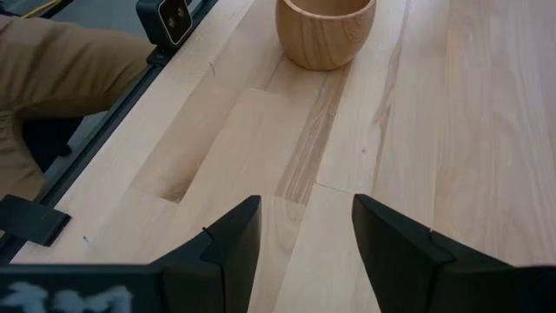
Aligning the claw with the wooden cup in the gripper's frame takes twenty-seven millimetres to the right and seventy-seven millimetres up.
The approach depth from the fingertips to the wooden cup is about one hundred sixty-seven millimetres.
